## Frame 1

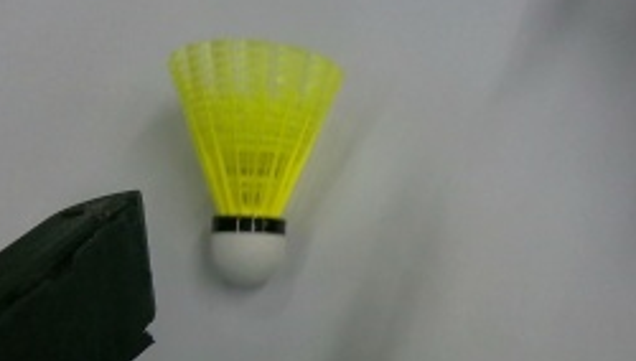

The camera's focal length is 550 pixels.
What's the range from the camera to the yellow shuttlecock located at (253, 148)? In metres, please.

0.191 metres

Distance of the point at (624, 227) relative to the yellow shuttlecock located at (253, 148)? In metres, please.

0.156 metres

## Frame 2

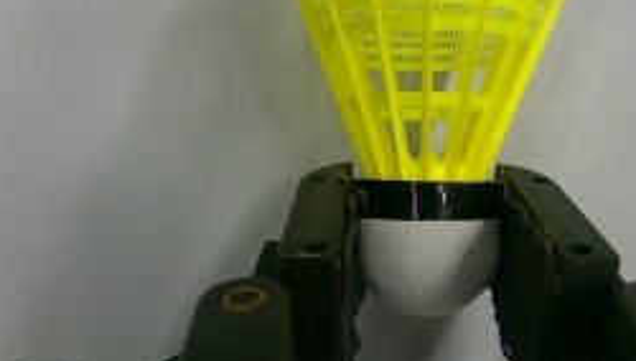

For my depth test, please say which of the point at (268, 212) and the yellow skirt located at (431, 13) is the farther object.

The point at (268, 212)

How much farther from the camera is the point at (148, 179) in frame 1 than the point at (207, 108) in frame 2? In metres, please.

0.104 metres

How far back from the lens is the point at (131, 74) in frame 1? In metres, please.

0.247 metres

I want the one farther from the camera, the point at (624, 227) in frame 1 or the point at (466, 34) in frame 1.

The point at (466, 34) in frame 1

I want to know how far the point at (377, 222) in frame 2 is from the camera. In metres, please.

0.077 metres

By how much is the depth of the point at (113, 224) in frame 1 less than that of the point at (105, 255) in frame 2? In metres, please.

0.036 metres

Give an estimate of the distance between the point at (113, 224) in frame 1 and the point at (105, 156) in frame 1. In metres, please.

0.160 metres

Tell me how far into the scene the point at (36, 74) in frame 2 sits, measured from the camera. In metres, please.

0.125 metres

